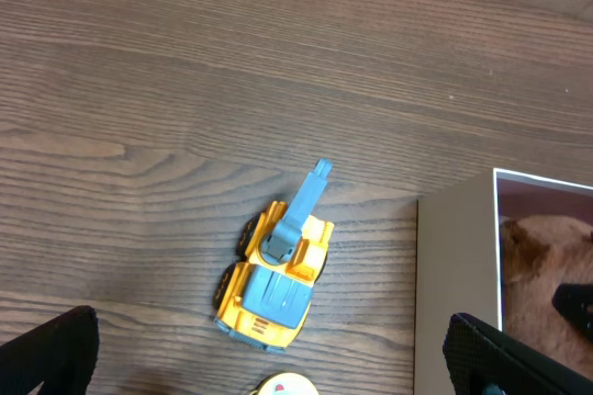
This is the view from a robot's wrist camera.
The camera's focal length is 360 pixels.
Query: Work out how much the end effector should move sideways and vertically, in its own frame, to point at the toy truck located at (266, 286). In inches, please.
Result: left by 0.2in, down by 2.8in
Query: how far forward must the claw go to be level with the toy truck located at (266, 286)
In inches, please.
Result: 3.9in
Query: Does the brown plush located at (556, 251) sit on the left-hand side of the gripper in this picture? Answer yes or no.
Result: no
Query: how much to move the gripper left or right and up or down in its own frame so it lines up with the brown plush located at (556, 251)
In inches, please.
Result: right by 7.4in, down by 2.5in
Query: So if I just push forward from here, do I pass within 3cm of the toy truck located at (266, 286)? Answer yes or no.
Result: no
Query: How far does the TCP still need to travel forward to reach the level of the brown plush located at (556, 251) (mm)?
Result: 124mm
